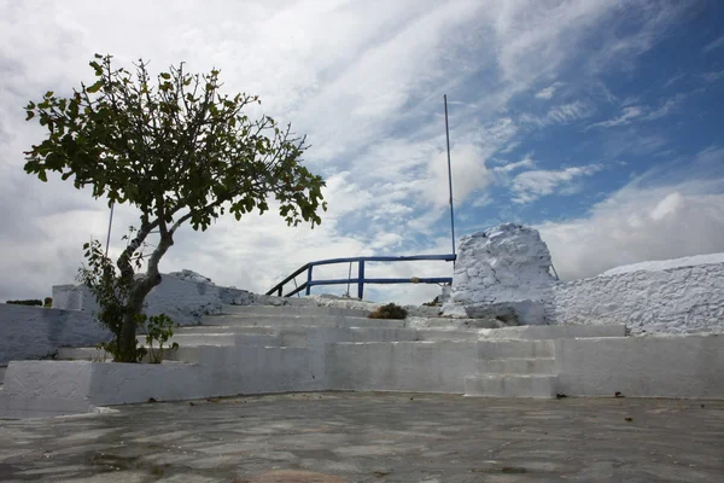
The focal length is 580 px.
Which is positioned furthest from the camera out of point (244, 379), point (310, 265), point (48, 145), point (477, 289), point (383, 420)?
point (310, 265)

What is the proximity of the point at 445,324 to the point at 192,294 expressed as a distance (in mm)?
4678

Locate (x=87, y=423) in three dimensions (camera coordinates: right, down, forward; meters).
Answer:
(-2.04, 1.35, 4.29)

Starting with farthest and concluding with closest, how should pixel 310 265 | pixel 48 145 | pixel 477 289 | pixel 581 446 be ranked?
pixel 310 265
pixel 477 289
pixel 48 145
pixel 581 446

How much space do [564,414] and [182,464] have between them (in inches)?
128

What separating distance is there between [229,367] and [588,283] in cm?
565

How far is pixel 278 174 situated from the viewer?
7.24 metres

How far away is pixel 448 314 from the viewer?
35.4ft

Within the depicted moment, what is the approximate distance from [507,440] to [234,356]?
4809 millimetres

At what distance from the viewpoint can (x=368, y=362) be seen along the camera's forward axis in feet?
27.0

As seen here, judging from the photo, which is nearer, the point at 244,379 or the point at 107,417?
the point at 107,417

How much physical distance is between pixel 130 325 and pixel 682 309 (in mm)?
7220

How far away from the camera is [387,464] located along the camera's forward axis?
2627mm

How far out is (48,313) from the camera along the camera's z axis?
8602 millimetres

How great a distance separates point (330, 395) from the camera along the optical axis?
738 centimetres

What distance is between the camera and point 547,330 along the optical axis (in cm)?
815

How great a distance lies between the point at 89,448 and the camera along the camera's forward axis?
3.08 m

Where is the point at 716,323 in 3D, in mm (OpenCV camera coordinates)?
(4721, 1086, 7715)

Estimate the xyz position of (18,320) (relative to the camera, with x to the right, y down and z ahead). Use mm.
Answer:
(-4880, 1124, 8227)

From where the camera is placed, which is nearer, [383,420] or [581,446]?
[581,446]

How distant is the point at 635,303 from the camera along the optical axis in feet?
27.9

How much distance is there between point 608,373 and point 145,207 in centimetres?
565

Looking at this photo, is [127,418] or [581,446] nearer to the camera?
[581,446]
